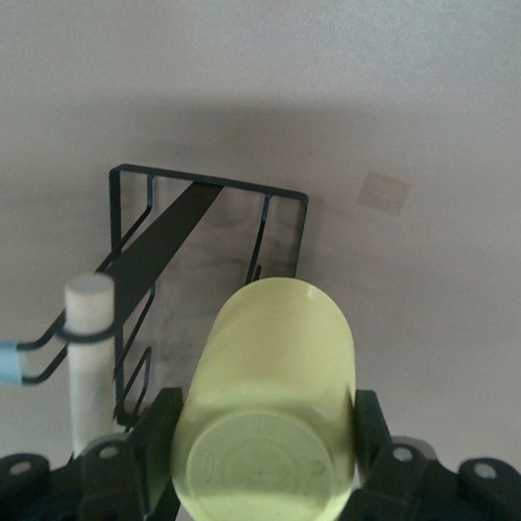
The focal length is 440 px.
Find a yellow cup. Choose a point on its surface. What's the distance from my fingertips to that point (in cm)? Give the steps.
Where the fingertips would meet: at (271, 410), depth ≈ 16.4 cm
Yellow cup: at (269, 414), depth ≈ 12.6 cm
Ahead = object depth − fingertip depth = 12.6 − 16.4 = -3.8 cm
Right of the fingertips ≈ 0.2 cm
Down from the fingertips ≈ -1.3 cm
Distance = √(ahead² + right² + down²) = √((-3.8)² + 0.2² + (-1.3)²) = 4.0 cm
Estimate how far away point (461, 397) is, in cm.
35.2
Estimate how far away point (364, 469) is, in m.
0.122
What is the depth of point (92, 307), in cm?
12.9
